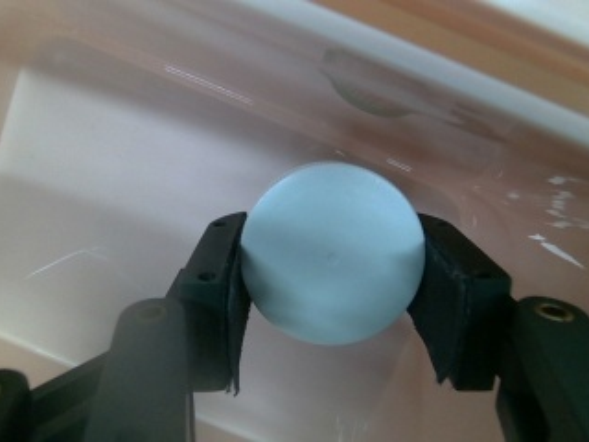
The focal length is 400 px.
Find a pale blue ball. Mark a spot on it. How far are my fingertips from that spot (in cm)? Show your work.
Where the fingertips would meet: at (321, 244), depth ≈ 11.2 cm
Pale blue ball: at (332, 253), depth ≈ 8.7 cm
Forward = object depth - fingertip depth = 8.7 - 11.2 = -2.5 cm
Right of the fingertips ≈ 0.0 cm
Down from the fingertips ≈ 0.1 cm
Total distance = √(forward² + right² + down²) = √((-2.5)² + 0.0² + 0.1²) = 2.5 cm
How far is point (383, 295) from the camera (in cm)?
8.8
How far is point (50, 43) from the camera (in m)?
0.168
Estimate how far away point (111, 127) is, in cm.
17.4
